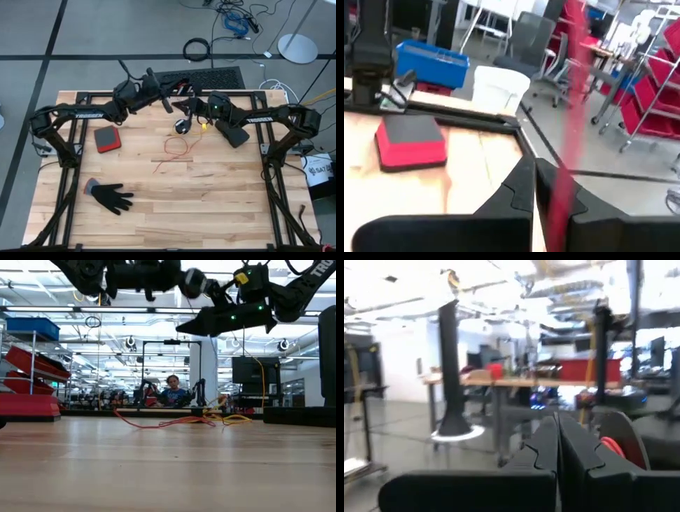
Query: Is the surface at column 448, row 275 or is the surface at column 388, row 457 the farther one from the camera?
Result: The surface at column 448, row 275
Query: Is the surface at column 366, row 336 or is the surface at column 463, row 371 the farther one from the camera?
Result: The surface at column 463, row 371
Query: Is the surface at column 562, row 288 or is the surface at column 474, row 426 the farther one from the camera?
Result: The surface at column 562, row 288
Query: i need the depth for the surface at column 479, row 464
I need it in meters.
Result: 2.7 meters
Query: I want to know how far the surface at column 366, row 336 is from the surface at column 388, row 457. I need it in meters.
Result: 1.5 meters
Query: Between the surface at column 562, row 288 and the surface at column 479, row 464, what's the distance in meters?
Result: 3.8 meters
